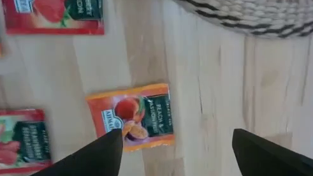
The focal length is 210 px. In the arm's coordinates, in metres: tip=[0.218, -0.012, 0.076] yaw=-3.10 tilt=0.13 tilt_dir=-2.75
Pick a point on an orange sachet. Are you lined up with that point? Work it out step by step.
Orange sachet: at (139, 114)
Where the gripper would land: (157, 89)
Offset right in the picture ≈ -0.017 m
Offset up in the picture ≈ -0.023 m
Picture right, in the arm's axes = (cos(yaw), sin(yaw)) = (cos(-3.10), sin(-3.10)) = (-0.999, -0.042)
Picture up, in the arm's axes = (-sin(yaw), cos(yaw)) = (0.042, -0.999)
Move = offset right × picture right + offset up × picture up = -0.017 × (-0.999, -0.042) + (-0.023) × (0.042, -0.999) = (0.016, 0.024) m
New position = tip + move = (0.218, -0.012) + (0.016, 0.024) = (0.234, 0.012) m
Length of the move = √(0.016² + 0.024²) = 0.029 m
Lined up (within 0.02 m)? 0.029 ≥ 0.02, so no
